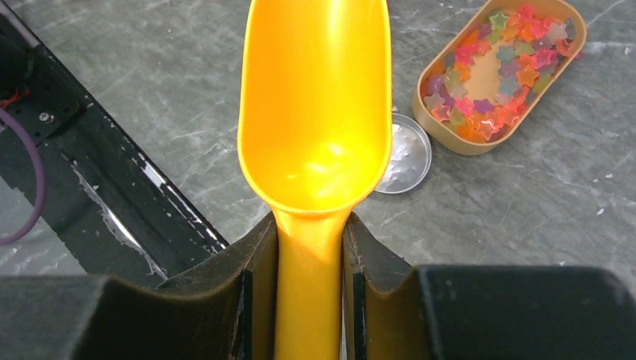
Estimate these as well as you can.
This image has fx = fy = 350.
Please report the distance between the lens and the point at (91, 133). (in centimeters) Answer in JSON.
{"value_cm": 39.9}
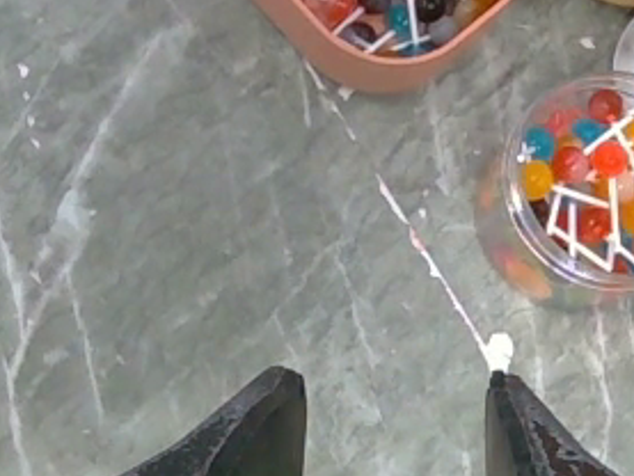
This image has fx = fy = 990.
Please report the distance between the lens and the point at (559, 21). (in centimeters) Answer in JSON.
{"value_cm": 43.7}
